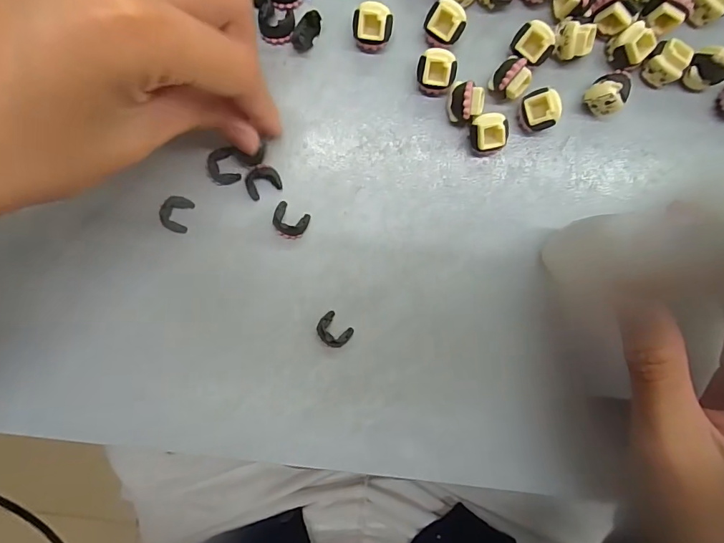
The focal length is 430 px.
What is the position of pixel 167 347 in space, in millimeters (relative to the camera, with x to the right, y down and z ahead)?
(-94, 37, 210)

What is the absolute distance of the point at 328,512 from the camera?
356 mm

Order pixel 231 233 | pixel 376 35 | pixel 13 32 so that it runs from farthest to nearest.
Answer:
pixel 231 233, pixel 376 35, pixel 13 32

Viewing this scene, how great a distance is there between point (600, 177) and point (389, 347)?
0.122 metres

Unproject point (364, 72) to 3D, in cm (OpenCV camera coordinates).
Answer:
(0.2, -8.8, 18.8)

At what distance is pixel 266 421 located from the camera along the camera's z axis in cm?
20.4

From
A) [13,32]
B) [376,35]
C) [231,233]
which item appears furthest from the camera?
[231,233]

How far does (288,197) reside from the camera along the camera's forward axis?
195 mm

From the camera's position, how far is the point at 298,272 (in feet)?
0.649

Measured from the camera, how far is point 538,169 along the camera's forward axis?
0.614ft

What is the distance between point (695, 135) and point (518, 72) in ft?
0.287

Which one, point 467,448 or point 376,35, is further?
point 467,448

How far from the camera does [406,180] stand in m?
0.192

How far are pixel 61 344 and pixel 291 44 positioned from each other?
0.582 feet

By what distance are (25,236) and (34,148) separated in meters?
0.115

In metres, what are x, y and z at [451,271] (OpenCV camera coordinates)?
(0.041, 0.000, 0.194)

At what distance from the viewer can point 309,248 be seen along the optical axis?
19.7 centimetres

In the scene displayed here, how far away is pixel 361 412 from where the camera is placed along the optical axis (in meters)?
0.202

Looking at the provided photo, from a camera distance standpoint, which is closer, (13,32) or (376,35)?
(13,32)

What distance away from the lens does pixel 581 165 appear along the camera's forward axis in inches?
7.32

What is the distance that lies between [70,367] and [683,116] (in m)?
0.308

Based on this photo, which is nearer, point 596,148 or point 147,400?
point 596,148

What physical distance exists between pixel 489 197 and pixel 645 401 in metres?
0.100
